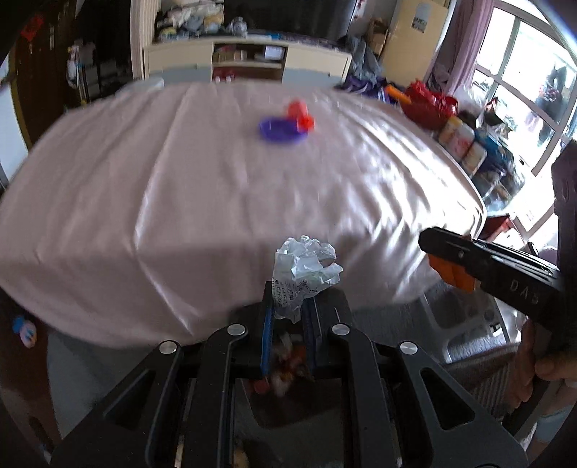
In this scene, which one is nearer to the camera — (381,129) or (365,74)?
(381,129)

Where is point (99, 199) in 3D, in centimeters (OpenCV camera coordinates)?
(-23.0, -3.9, 19.5)

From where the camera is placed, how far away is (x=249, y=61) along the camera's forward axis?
123.3 cm

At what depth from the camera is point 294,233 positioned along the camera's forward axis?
0.218 meters

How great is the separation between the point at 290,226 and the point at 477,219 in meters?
0.389

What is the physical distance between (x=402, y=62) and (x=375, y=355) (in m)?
2.185

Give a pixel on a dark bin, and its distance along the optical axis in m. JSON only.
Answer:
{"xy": [285, 406], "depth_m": 0.373}

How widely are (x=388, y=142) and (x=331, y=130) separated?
0.426 ft

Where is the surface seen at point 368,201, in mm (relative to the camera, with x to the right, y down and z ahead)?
(101, -39, 269)

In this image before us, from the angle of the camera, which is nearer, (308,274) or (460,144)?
(308,274)

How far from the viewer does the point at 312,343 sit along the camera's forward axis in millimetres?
72

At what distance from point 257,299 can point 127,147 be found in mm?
313

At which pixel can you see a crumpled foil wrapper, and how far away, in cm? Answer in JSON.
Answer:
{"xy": [304, 268], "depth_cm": 9.8}

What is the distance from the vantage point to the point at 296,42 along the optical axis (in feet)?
3.708

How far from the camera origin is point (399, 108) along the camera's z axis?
0.592 m

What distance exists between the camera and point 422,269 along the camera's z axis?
37.9cm

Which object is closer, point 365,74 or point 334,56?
point 334,56

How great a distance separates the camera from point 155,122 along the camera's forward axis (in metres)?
0.311

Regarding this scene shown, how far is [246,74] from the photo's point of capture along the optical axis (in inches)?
52.85
